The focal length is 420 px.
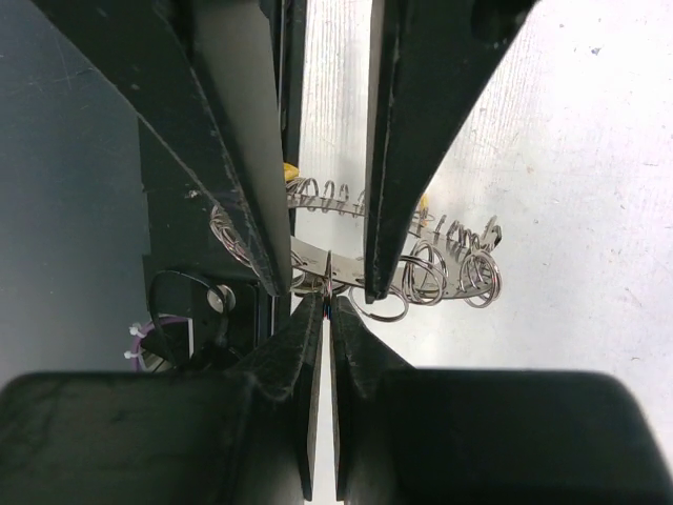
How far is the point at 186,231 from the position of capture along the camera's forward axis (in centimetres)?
41.1

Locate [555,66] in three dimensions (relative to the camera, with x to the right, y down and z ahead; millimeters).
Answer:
(166, -139, 308)

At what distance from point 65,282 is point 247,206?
1.560 feet

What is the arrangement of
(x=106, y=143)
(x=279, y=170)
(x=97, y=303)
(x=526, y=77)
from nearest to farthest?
(x=279, y=170), (x=526, y=77), (x=106, y=143), (x=97, y=303)

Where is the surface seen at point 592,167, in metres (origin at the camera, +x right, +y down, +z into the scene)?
(0.203, -0.066, 0.323)

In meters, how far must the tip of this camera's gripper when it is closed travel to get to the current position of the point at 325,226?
0.236

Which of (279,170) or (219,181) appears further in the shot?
(279,170)

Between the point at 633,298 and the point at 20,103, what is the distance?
59.7cm

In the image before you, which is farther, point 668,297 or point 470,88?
point 668,297

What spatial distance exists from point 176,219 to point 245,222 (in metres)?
0.351

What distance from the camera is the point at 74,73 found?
387 mm

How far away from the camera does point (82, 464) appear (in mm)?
29

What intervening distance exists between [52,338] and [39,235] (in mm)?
129

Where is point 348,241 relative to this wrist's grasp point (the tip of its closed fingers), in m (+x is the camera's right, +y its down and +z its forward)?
(0.016, -0.028, 0.232)

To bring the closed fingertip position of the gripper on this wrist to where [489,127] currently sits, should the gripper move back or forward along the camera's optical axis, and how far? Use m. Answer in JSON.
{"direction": "forward", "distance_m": 0.180}

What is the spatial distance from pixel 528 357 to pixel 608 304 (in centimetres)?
8.1

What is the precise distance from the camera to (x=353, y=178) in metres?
0.363

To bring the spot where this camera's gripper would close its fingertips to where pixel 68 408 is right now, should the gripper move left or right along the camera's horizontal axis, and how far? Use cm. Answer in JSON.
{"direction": "left", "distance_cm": 1.7}

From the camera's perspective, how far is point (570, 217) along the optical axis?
33.6 cm

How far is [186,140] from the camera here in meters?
0.069

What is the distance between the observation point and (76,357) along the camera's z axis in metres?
0.491

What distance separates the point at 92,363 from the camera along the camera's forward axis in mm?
489

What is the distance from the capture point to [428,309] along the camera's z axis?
38.4 centimetres

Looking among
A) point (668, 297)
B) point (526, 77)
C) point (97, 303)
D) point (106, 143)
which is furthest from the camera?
point (97, 303)

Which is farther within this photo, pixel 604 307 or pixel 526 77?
pixel 604 307

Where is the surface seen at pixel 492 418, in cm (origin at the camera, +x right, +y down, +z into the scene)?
(1.2, 1.3, 3.1)

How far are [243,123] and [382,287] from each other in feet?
0.178
